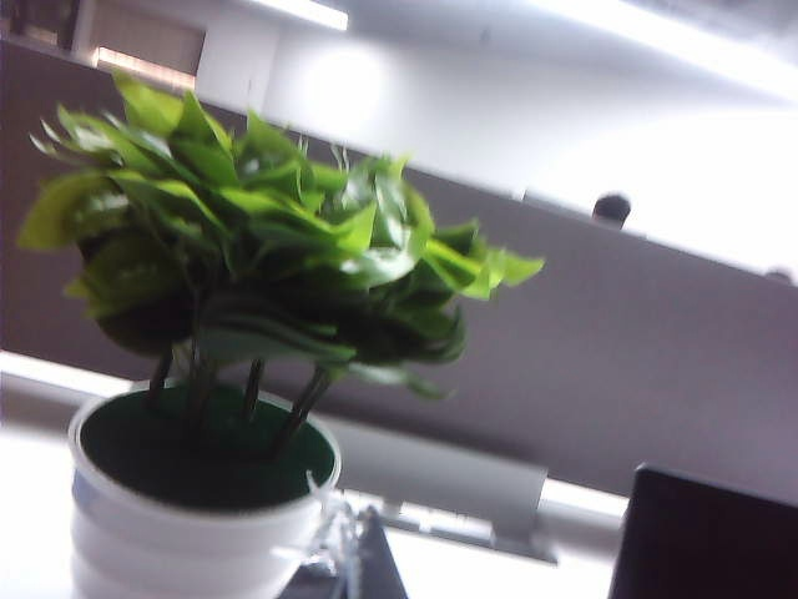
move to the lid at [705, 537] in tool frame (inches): right by 6.1 / down by 6.4 / forward by 5.1
